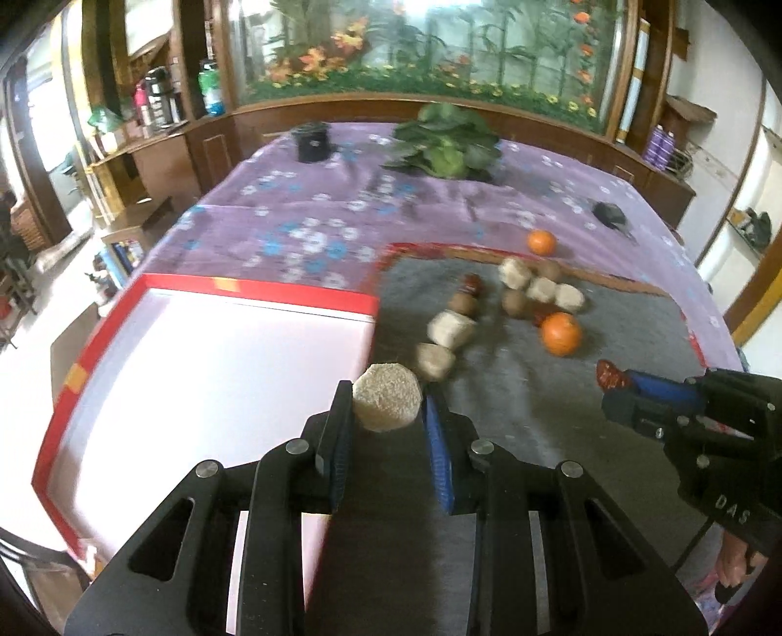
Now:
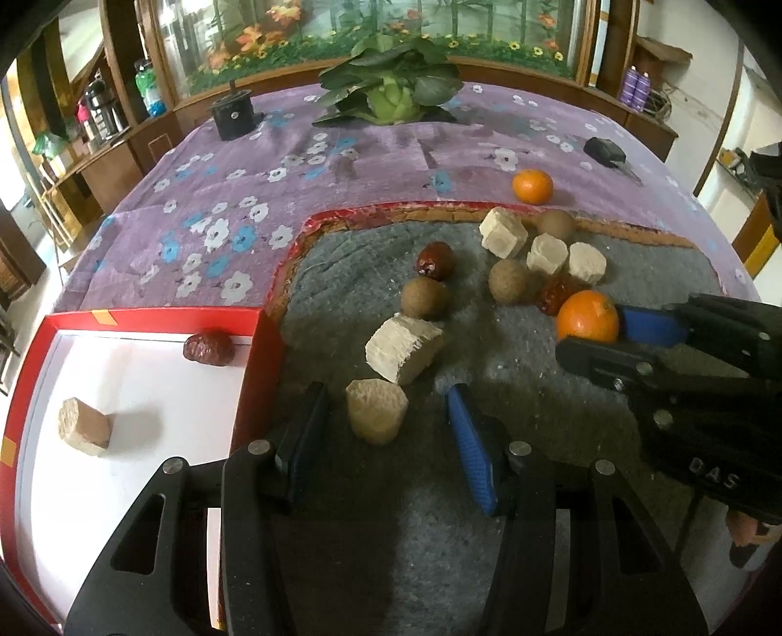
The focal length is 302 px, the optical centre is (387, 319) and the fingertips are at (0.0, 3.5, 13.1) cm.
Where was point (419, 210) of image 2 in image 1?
[462, 251]
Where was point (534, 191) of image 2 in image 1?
[541, 246]
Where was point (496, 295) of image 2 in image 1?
[507, 311]
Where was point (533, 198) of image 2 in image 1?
[540, 251]
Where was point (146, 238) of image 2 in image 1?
[243, 232]
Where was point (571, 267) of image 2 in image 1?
[557, 299]
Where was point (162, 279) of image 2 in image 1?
[265, 266]
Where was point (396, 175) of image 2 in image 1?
[447, 222]
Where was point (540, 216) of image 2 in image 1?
[542, 264]
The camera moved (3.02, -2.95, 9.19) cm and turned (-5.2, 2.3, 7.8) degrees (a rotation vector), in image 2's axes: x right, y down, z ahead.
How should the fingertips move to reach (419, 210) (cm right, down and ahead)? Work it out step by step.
In image 1: (462, 251)
Lens distortion: too large to triangulate
Estimated depth ~ 18.7 cm
Right of the camera ~ 2.1 cm
Down from the camera ~ -7.1 cm
From the fingertips = (right, down, depth) - fingertips = (2.1, -7.1, 18.7) - (0.0, 3.5, 13.1) = (2.1, -10.6, 5.6) cm
Between the fingers? no
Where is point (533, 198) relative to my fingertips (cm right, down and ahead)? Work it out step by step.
In image 1: (540, 251)
Lens distortion: too large to triangulate
Estimated depth ~ 19.5 cm
Right of the camera ~ 11.0 cm
Down from the camera ~ -9.1 cm
From the fingertips = (right, down, depth) - fingertips = (11.0, -9.1, 19.5) - (0.0, 3.5, 13.1) = (11.0, -12.6, 6.4) cm
Between the fingers? no
